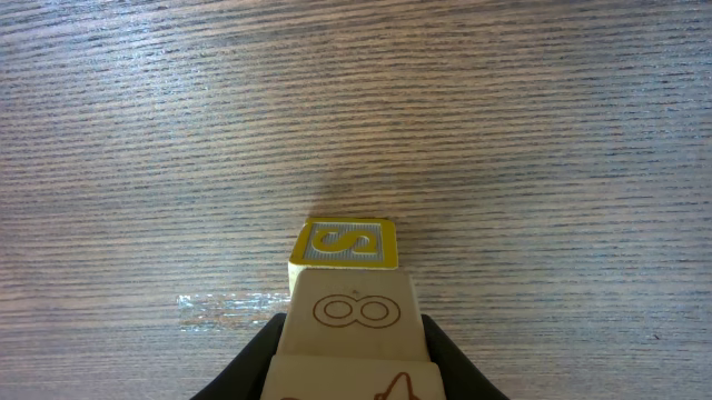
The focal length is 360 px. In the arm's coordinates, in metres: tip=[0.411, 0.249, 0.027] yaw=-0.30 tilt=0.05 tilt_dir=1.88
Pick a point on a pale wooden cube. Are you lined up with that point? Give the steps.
Pale wooden cube: pixel (305, 377)
Going straight down, the gripper lands at: (356, 256)
Gap right in the image ≈ -0.008 m
Gap up in the image ≈ 0.014 m (as if seen from straight overhead; perspective puts the point's pixel below the landing spot)
Image right, in the arm's axes = (cos(yaw), sin(yaw)) = (cos(-0.30), sin(-0.30)) = (0.955, -0.296)
Image up, in the arm's axes = (-sin(yaw), cos(yaw)) = (0.296, 0.955)
Move = gap right × image right + gap up × image up = -0.008 × (0.955, -0.296) + 0.014 × (0.296, 0.955) = (-0.003, 0.016) m
Target = tip + move = (0.411, 0.249) + (-0.003, 0.016) = (0.408, 0.265) m
Length of the move = √((-0.003)² + 0.016²) = 0.016 m
Lined up (within 0.02 m)? 0.016 < 0.02, so yes
